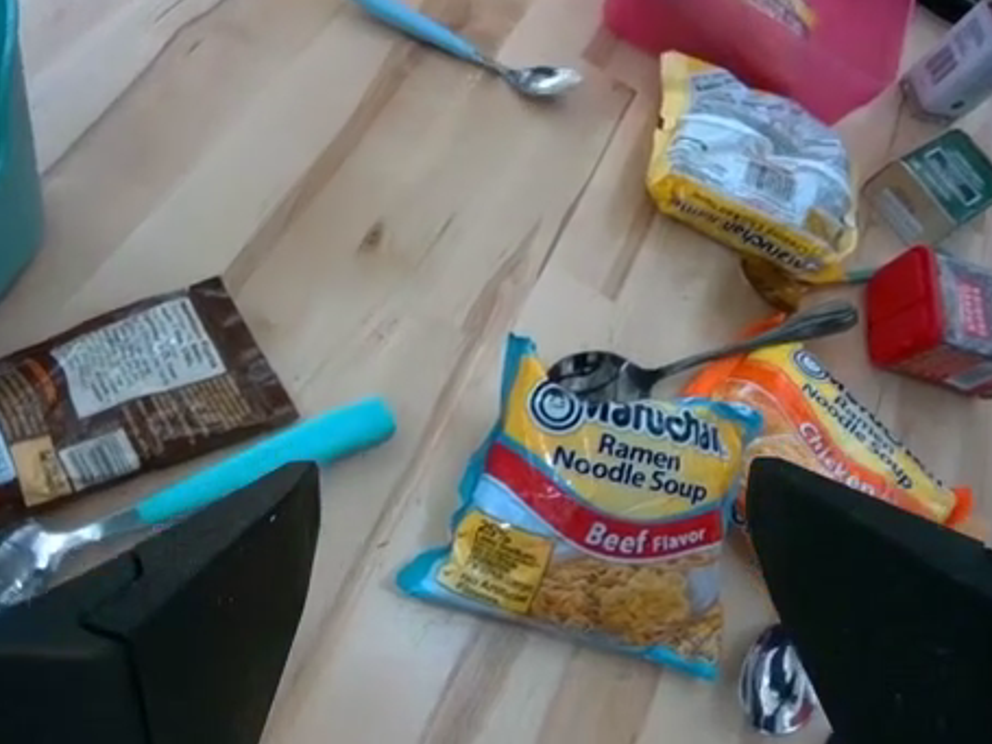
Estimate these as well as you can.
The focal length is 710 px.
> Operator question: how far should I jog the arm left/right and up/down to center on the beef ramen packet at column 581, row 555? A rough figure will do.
32 mm right / 110 mm down
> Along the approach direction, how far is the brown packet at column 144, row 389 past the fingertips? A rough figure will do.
169 mm
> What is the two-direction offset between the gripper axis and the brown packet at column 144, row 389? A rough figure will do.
144 mm left / 52 mm down
